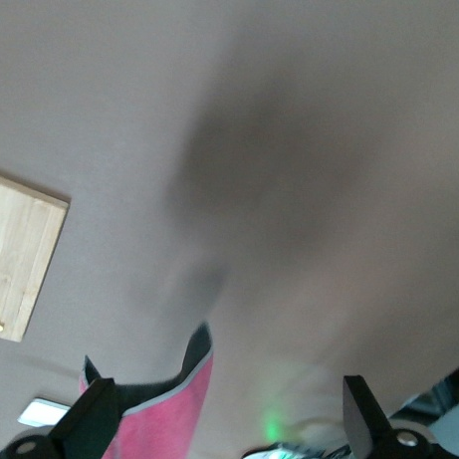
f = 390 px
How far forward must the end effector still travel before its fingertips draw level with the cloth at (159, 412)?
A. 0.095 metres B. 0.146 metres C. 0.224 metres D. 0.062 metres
B
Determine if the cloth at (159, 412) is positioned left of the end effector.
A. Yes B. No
A
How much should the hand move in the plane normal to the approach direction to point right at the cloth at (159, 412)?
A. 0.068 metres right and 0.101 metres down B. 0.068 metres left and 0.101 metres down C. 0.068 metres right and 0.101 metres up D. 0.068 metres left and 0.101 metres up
B
